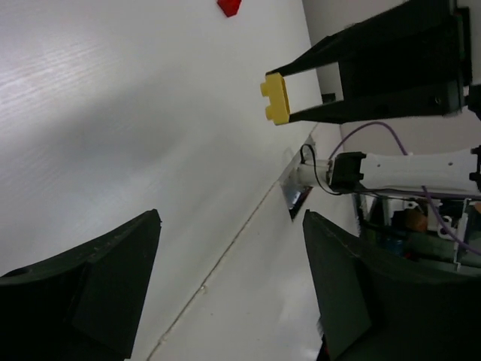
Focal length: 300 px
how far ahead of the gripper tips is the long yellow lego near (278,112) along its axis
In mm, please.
77 mm.
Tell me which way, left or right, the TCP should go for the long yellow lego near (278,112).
Right.
